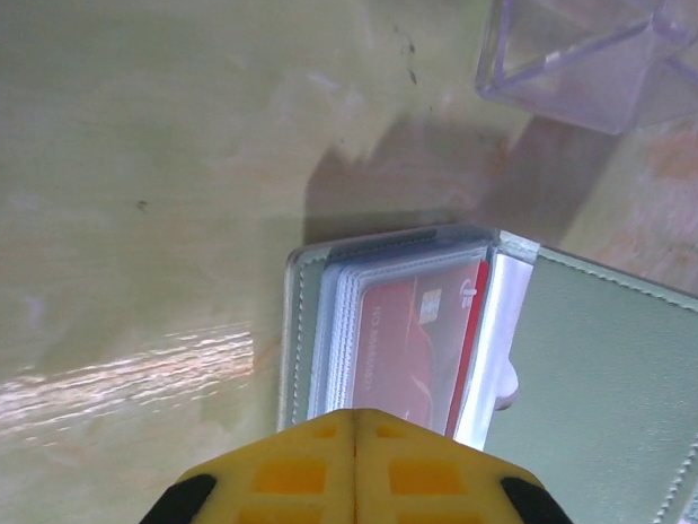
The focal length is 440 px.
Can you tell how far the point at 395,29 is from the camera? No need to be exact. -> about 5in
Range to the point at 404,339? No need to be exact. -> about 5in
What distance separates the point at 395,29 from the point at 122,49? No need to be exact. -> about 3in
